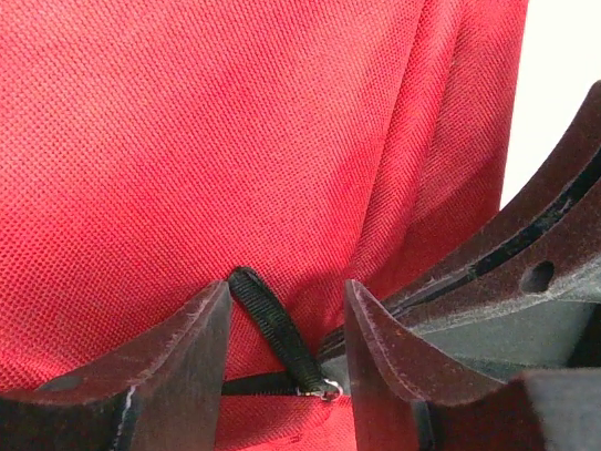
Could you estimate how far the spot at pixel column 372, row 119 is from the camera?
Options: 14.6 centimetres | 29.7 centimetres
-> 14.6 centimetres
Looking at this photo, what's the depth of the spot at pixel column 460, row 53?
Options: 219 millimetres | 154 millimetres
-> 154 millimetres
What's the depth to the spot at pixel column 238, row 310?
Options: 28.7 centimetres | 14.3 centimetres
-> 14.3 centimetres
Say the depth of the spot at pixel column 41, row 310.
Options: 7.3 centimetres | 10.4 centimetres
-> 10.4 centimetres
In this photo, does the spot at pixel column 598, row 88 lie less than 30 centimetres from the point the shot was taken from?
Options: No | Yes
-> Yes
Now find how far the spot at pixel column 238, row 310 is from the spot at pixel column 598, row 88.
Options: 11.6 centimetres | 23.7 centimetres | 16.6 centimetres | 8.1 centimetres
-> 11.6 centimetres
